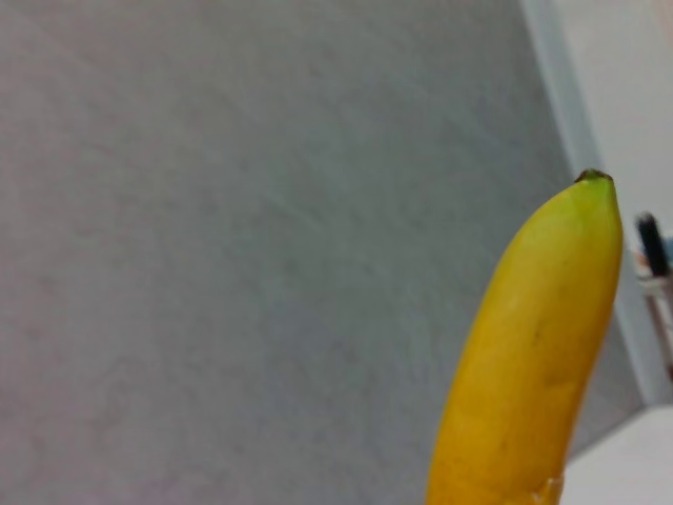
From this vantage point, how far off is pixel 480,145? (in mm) I'd estimate 859 millimeters.
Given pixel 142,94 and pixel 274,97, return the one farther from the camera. That would be pixel 274,97.
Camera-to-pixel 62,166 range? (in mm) Close to 540 millimeters.
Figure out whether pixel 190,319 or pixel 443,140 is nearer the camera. That's pixel 190,319.
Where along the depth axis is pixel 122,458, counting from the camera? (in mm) 527 millimeters.
